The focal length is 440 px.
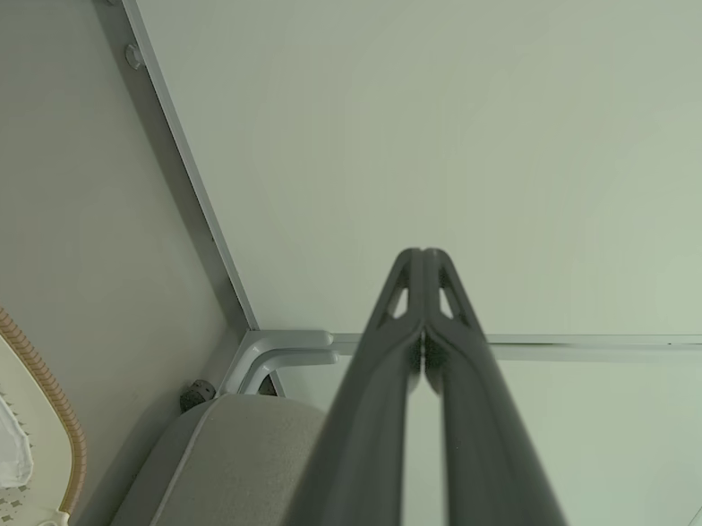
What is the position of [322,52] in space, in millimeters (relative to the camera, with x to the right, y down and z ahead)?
(-38, -288, 590)

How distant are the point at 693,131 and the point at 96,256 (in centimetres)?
85.8

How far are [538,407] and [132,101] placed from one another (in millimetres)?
1000

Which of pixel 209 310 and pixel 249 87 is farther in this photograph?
pixel 209 310

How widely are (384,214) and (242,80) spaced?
0.974 feet

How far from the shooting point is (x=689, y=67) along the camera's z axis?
0.485 m

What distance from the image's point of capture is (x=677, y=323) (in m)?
0.758

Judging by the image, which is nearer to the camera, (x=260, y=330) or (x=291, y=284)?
(x=291, y=284)

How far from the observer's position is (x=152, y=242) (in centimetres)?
78.0

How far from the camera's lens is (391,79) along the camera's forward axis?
0.592m

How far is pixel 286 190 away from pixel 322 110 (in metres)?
0.158

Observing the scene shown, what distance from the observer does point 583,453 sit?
1.053 meters

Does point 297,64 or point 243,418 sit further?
point 243,418

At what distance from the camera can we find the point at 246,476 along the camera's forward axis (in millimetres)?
638

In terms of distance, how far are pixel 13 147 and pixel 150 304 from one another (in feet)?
1.054

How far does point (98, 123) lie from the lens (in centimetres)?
65.9

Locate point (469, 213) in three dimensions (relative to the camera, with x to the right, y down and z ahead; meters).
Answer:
(0.197, -0.083, 0.702)

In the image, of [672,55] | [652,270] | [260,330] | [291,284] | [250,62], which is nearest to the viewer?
[672,55]

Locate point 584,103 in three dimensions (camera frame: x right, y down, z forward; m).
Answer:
(0.317, -0.218, 0.548)

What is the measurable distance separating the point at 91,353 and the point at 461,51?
2.154 ft

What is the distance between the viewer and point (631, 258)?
68.9 cm

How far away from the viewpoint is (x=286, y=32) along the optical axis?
1.915 feet

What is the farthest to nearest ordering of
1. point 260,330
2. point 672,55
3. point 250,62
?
point 260,330
point 250,62
point 672,55
